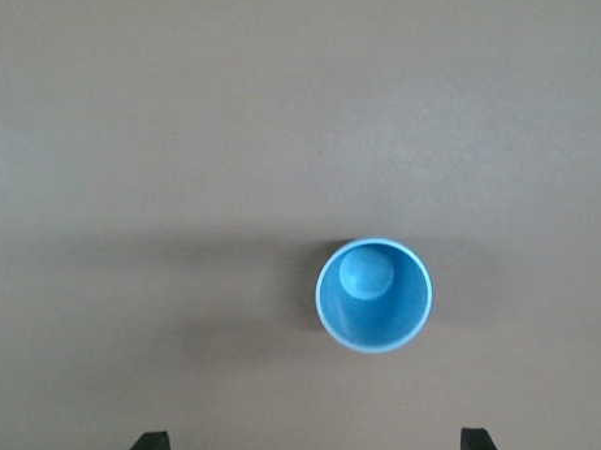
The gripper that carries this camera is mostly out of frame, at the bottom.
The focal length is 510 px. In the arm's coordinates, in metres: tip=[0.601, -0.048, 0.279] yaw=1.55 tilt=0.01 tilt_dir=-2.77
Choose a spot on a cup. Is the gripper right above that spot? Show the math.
Cup: pixel (372, 297)
Going straight down, the gripper lands at: (333, 303)
Error right in the image ≈ 0.032 m
Error up in the image ≈ -0.006 m
Image right, in the arm's axes = (cos(yaw), sin(yaw)) = (cos(1.55), sin(1.55)) = (0.021, 1.000)
Image up, in the arm's axes = (-sin(yaw), cos(yaw)) = (-1.000, 0.021)
Move = error right × image right + error up × image up = 0.032 × (0.021, 1.000) + (-0.006) × (-1.000, 0.021) = (0.007, 0.032) m
Goal = tip + move = (0.601, -0.048) + (0.007, 0.032) = (0.608, -0.016) m
Distance to move = √(0.007² + 0.032²) = 0.033 m
Lined up (within 0.02 m)? 0.033 ≥ 0.02, so no
